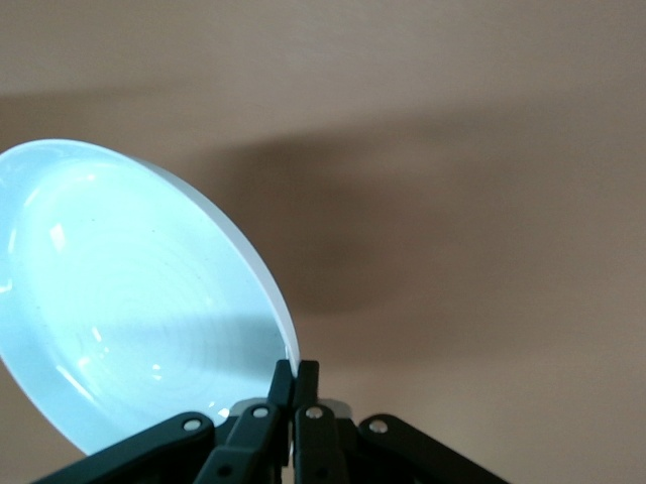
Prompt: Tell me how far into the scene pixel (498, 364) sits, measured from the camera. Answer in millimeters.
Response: 466 mm

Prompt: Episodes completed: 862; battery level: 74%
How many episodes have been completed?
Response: 862 episodes have been completed.

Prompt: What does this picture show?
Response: A black robotic gripper holds a shiny, round white dish by its rim against a plain beige-brown background with a soft shadow.

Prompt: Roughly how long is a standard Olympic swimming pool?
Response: 50 metres

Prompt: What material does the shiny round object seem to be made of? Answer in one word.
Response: Plastic

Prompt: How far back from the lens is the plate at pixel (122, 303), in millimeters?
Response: 187 mm

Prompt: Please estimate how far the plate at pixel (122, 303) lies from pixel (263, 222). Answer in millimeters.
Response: 236 mm

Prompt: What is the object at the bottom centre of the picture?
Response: It is a black two-fingered gripper.

